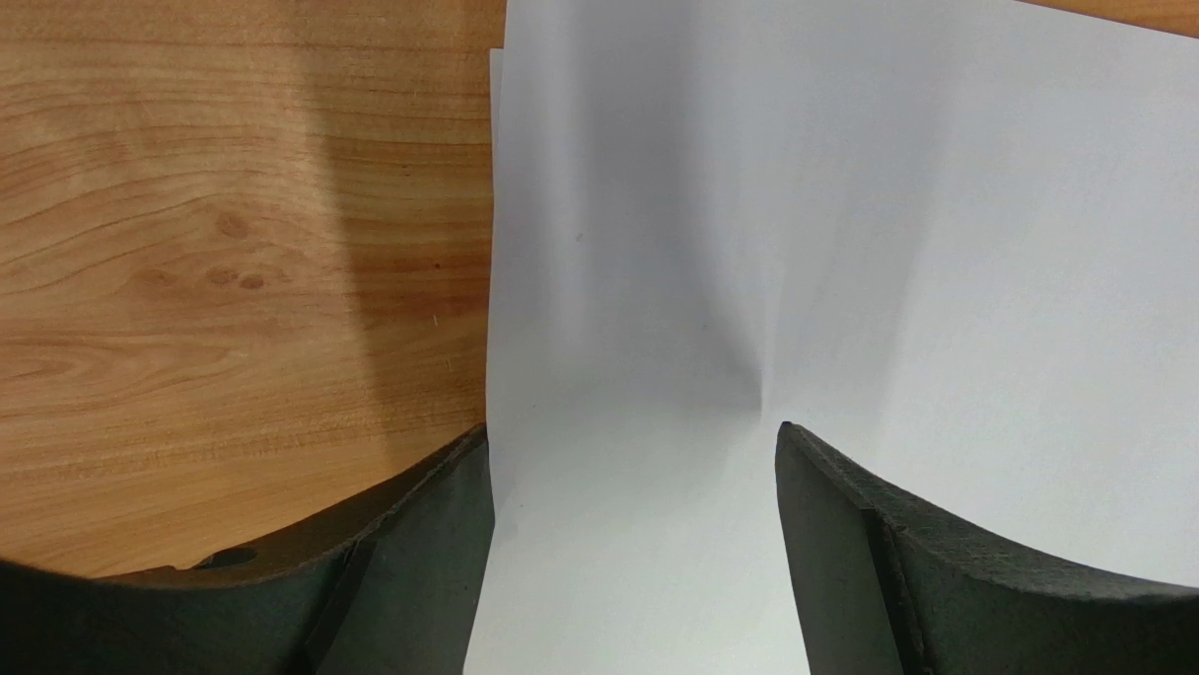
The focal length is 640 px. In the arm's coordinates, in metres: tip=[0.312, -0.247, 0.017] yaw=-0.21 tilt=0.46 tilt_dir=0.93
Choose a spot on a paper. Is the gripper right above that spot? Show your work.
Paper: at (879, 218)
Where the gripper would land: (628, 419)
Gap right in the image ≈ 0.057 m
Gap up in the image ≈ 0.049 m
Image right, in the arm's axes = (cos(yaw), sin(yaw)) = (cos(-0.21), sin(-0.21)) = (0.978, -0.208)
Image up, in the arm's axes = (-sin(yaw), cos(yaw)) = (0.208, 0.978)
Move = gap right × image right + gap up × image up = 0.057 × (0.978, -0.208) + 0.049 × (0.208, 0.978) = (0.066, 0.036) m
Target = tip + move = (0.312, -0.247) + (0.066, 0.036) = (0.378, -0.211) m
Length of the move = √(0.066² + 0.036²) = 0.075 m
Lined up (within 0.02 m)? 0.075 ≥ 0.02, so no
